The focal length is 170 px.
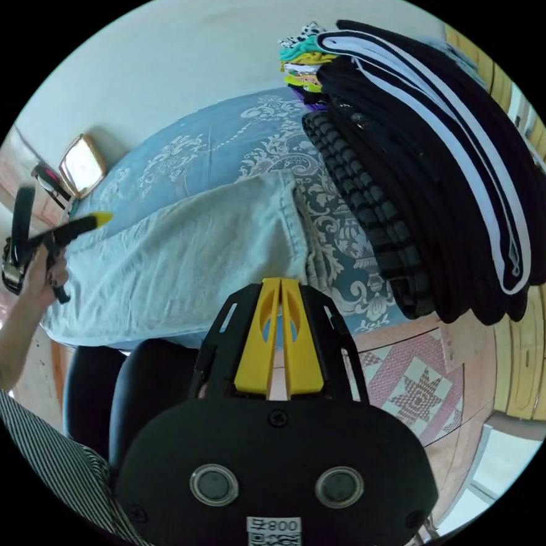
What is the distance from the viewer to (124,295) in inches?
13.55

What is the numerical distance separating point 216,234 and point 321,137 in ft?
1.04

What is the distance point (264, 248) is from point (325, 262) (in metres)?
0.11

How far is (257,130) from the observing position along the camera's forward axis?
0.53 meters

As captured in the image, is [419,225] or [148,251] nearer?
[419,225]

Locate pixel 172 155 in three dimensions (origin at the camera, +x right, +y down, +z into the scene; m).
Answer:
(-0.462, -0.544, 0.627)

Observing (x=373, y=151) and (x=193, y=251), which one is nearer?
(x=373, y=151)

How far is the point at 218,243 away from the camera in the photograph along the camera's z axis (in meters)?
0.31

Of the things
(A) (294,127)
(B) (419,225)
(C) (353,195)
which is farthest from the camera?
(A) (294,127)

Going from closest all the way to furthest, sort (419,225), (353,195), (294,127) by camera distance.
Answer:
(419,225)
(353,195)
(294,127)

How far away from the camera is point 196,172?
0.51 m

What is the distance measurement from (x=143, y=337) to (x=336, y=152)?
1.828 ft

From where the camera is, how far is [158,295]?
311mm

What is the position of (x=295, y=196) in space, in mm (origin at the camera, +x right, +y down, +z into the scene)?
(41, -141, 306)

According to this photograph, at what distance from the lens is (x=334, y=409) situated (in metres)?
0.04

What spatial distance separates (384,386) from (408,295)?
3.506ft

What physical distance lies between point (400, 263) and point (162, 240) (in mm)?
453

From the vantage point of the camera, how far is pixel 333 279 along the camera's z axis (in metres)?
0.28

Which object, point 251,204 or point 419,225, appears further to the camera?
point 251,204

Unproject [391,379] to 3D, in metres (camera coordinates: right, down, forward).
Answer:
(0.765, 0.678, 0.835)

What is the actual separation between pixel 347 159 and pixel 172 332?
45.4 centimetres

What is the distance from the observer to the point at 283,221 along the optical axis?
297mm

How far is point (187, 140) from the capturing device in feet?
2.14
